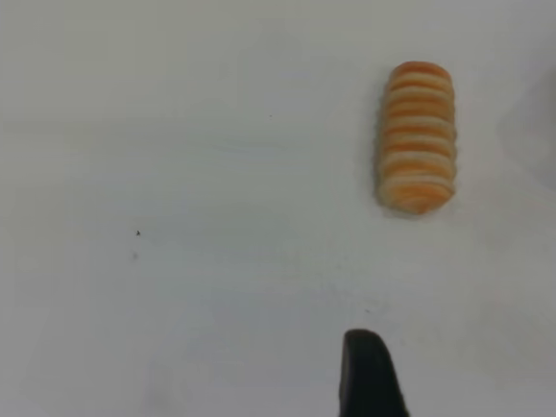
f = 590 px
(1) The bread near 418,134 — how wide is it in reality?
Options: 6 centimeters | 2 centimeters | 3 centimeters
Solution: 6 centimeters
